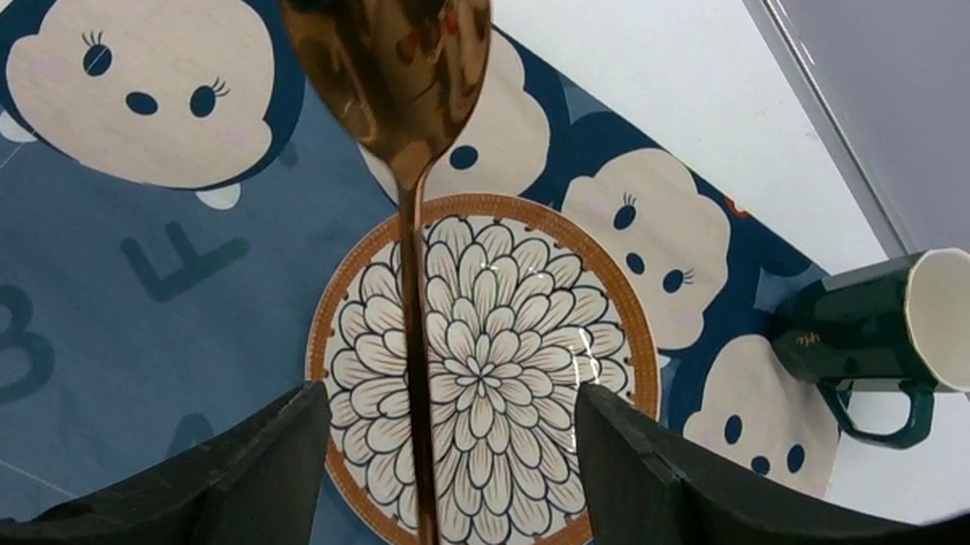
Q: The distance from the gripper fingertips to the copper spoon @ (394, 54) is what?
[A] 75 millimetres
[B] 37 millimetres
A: [A]
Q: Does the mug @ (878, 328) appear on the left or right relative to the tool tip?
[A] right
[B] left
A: [A]
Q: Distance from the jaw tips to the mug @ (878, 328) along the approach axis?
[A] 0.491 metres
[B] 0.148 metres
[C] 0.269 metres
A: [B]
